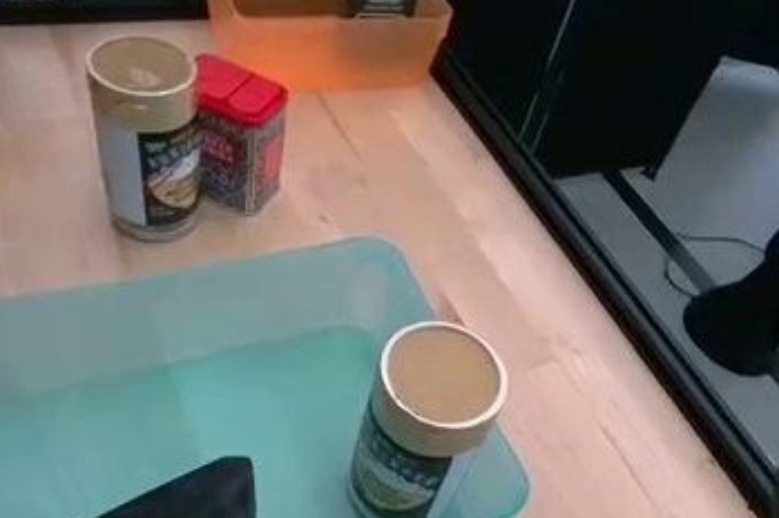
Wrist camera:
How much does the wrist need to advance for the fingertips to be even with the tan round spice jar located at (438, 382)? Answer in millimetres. 198 millimetres in the pointing direction.
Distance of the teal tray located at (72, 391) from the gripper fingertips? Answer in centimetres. 35.4 centimetres away.
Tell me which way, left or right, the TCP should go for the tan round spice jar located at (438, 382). Left, no doubt.
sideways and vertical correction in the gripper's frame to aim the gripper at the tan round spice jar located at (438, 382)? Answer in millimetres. Go 15 millimetres to the left and 65 millimetres down.
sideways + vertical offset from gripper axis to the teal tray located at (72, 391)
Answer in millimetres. To center the teal tray located at (72, 391) on the tool axis, the gripper moves 214 millimetres to the left and 98 millimetres down.
